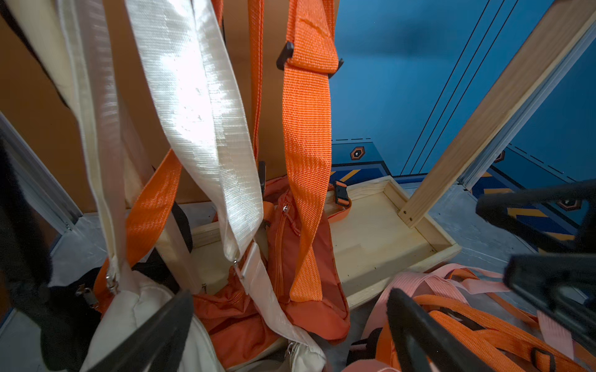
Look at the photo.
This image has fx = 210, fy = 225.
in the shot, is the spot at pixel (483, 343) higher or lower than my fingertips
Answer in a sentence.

The spot at pixel (483, 343) is lower in the shot.

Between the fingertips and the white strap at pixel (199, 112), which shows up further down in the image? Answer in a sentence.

The fingertips are further down in the image.

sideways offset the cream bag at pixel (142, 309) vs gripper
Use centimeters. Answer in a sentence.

The side-to-side move that centers the gripper on the cream bag at pixel (142, 309) is 12.4 cm left.

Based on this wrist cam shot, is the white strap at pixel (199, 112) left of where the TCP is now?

yes

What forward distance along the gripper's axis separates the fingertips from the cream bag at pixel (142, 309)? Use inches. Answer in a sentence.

Ignoring sideways offset, the cream bag at pixel (142, 309) is ahead of the fingertips along the gripper's axis by 1.9 in.

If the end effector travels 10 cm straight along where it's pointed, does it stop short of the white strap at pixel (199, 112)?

no

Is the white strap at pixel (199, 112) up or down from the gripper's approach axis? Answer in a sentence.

In the gripper's own frame, the vertical direction toward the white strap at pixel (199, 112) is up.

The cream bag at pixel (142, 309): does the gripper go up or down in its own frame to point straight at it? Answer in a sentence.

To aim directly at the cream bag at pixel (142, 309), the end effector must shift, in its own frame, down.

